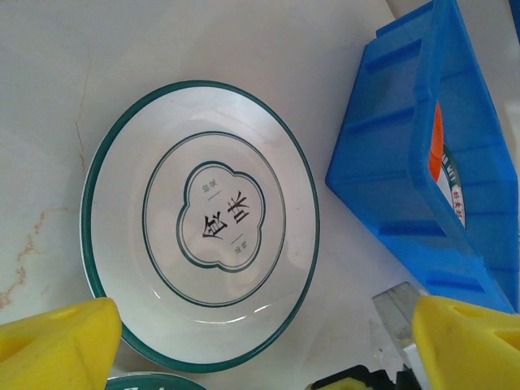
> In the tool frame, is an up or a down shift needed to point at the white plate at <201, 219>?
Down.
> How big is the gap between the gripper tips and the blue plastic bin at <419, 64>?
27.6 centimeters.
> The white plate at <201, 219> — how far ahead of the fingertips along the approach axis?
10.6 centimeters.
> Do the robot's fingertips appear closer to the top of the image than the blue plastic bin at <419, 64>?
No.
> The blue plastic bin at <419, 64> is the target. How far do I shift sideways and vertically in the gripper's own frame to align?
Right by 13.7 centimeters and up by 5.4 centimeters.
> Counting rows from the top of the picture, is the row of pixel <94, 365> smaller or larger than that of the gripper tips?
Larger.
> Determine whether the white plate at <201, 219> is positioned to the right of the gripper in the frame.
No.
